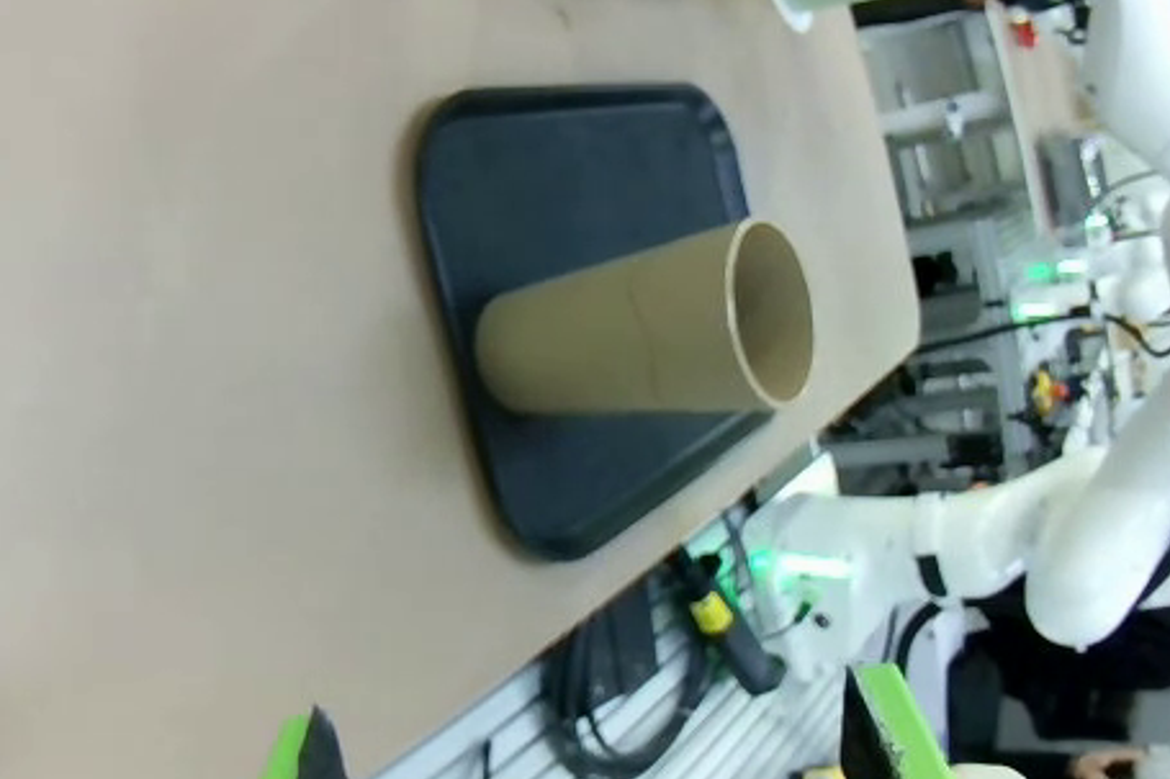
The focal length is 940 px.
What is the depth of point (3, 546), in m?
0.294
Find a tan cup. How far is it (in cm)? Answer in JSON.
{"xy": [695, 325], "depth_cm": 38.4}
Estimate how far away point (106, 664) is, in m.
0.318
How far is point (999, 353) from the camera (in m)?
2.165
